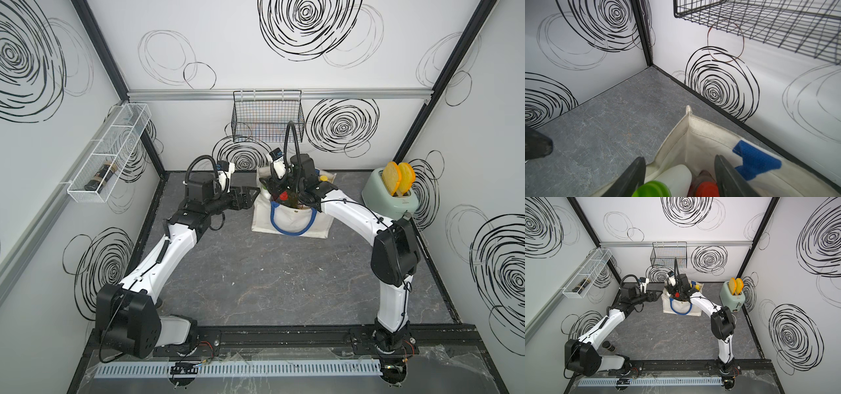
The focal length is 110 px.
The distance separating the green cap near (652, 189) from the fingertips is 0.03 meters.
